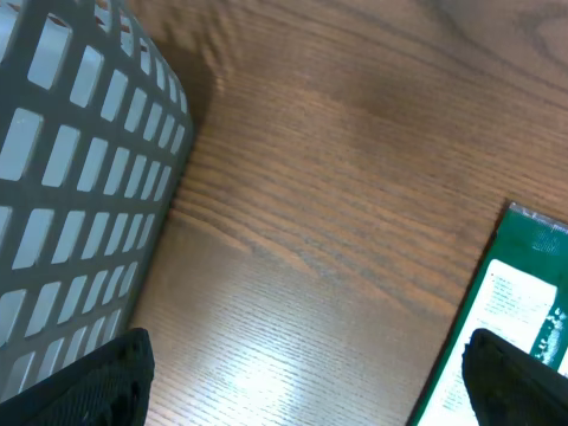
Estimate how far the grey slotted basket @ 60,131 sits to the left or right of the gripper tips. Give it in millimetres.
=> Maybe 100 mm to the left.
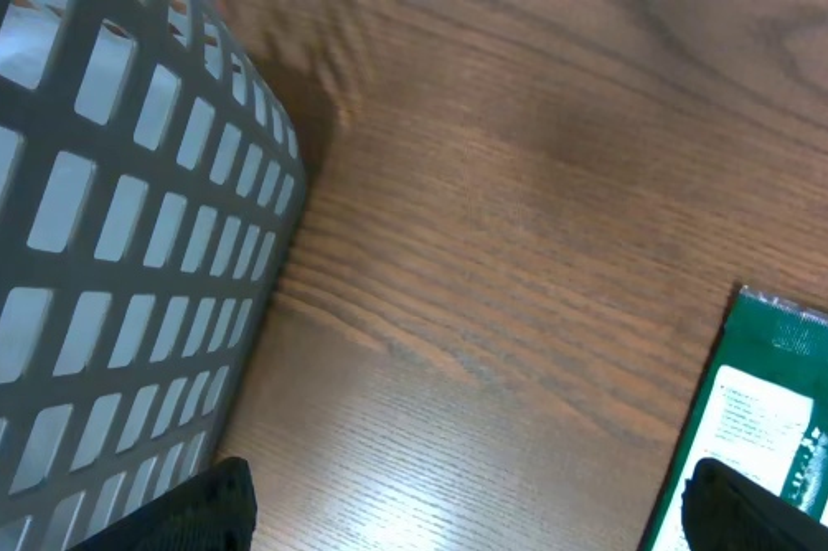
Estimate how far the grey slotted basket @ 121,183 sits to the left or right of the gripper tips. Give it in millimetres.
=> Maybe 101 mm to the left.
